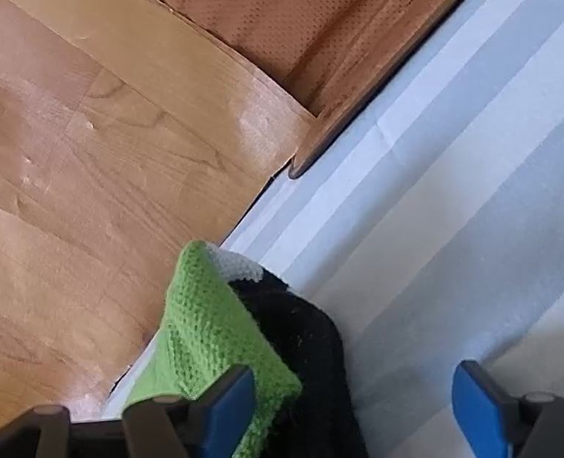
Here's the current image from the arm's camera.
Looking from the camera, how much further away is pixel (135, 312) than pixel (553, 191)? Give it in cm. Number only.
37.4
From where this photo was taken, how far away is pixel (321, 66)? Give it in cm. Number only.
50.6
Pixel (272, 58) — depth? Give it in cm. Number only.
49.8
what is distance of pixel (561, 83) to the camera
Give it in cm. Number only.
19.5
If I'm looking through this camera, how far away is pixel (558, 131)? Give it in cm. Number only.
17.9
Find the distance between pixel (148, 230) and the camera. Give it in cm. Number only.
50.6
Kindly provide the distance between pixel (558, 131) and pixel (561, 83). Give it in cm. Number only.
3.1
